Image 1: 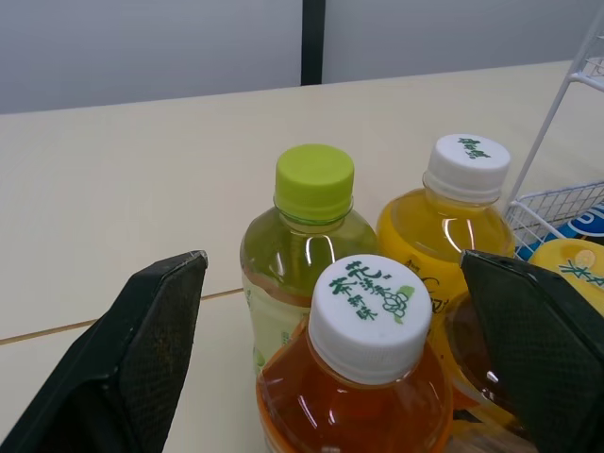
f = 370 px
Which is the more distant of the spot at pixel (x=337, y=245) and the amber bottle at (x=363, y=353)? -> spot at pixel (x=337, y=245)
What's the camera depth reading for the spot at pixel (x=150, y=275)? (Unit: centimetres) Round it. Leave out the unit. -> 8
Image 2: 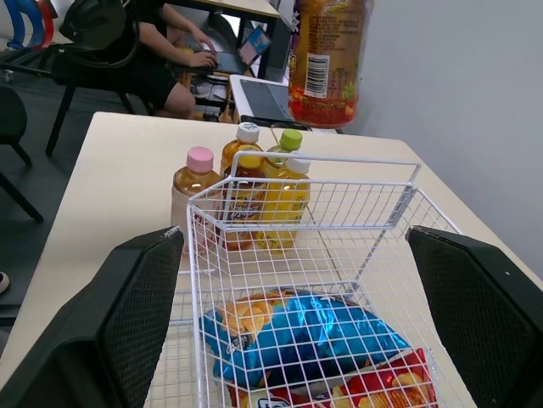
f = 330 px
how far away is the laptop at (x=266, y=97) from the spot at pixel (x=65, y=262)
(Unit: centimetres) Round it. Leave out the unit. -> 111
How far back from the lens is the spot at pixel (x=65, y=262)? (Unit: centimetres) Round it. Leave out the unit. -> 42
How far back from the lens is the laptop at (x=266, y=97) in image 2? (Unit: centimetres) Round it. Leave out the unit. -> 137
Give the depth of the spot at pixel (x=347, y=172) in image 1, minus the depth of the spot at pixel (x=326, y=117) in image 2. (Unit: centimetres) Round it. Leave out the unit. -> -11
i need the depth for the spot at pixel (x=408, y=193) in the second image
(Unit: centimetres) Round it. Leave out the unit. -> 34
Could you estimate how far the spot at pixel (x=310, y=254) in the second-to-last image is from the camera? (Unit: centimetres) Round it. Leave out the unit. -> 14
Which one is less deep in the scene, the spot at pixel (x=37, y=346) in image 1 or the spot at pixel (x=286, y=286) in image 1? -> spot at pixel (x=286, y=286) in image 1
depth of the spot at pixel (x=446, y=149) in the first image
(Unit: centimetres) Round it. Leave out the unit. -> 14
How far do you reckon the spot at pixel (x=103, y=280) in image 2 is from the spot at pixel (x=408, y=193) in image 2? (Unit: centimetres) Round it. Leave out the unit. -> 33
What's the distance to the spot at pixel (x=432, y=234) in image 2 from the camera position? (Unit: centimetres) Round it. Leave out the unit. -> 9
